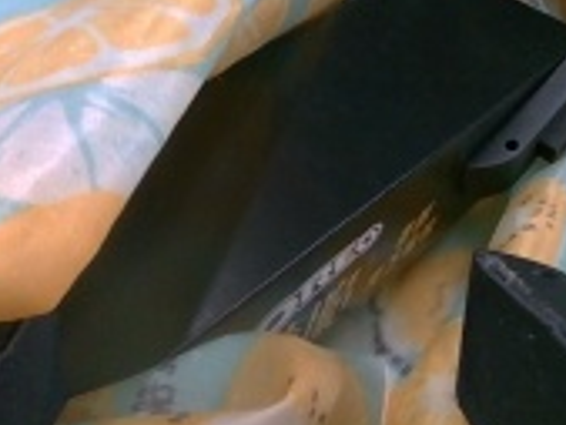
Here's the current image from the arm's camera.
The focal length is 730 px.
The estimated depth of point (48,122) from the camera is 9.0 centimetres.
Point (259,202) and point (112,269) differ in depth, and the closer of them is point (112,269).
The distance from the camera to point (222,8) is 13.8 centimetres.
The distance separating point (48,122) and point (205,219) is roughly 4.9 centimetres.
